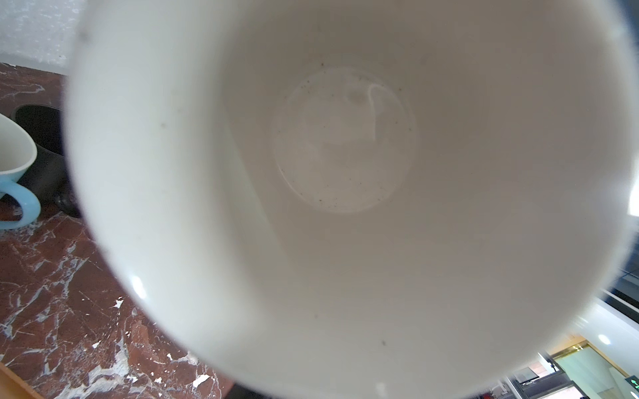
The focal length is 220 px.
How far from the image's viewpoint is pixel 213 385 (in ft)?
1.145

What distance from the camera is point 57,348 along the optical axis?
24.4cm

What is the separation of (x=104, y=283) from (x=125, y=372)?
11.4 cm

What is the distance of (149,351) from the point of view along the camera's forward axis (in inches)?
12.12

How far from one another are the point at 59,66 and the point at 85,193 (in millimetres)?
670

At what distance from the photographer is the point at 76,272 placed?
291 millimetres

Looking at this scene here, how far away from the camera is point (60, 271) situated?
0.916ft

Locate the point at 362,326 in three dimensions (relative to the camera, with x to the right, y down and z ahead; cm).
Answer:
(1.4, 3.8, 7.2)

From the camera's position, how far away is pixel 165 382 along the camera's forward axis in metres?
0.304

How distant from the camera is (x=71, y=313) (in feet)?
0.877

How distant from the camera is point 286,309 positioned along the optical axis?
0.232 feet

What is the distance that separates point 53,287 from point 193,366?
204 mm

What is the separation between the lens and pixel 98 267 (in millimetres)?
313

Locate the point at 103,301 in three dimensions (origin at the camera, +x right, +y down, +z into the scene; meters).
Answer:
(-0.287, 0.128, 0.297)

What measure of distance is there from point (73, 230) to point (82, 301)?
0.319ft

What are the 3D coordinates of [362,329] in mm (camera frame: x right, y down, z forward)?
(14, 39, 71)
